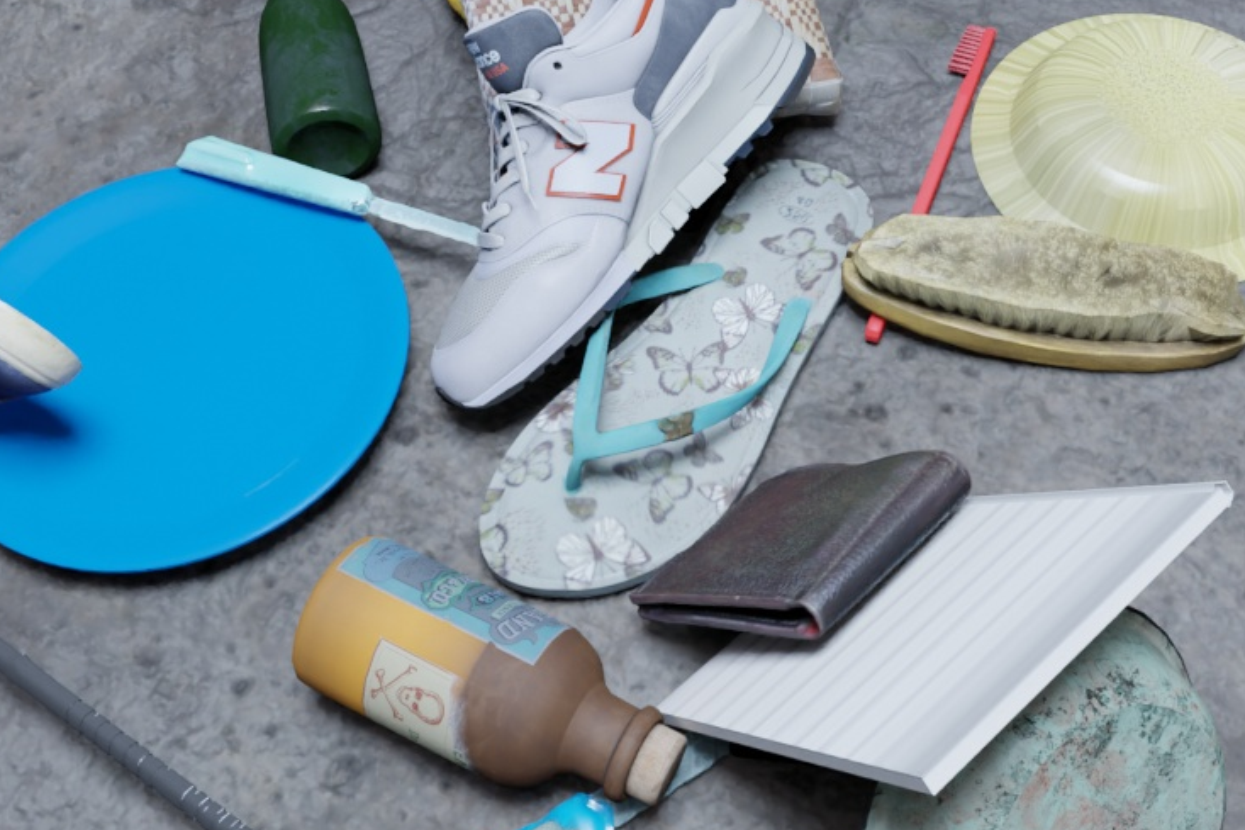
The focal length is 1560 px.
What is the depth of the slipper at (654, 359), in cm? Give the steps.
Opposite edges: (867, 193), (513, 591)
Real span across the line of sight ≈ 24.3 cm
Span in pixels = √((867 - 513)² + (591 - 193)²) = 533 px
Distance = focal length × real span / span in pixels = 1560 × 24.3 / 533 = 71.1 cm
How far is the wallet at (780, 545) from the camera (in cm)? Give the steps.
Opposite edges: (630, 598), (970, 478)
Real span across the line of sight ≈ 14.5 cm
Span in pixels = √((970 - 630)² + (598 - 478)²) = 361 px
Distance = focal length × real span / span in pixels = 1560 × 14.5 / 361 = 62.7 cm
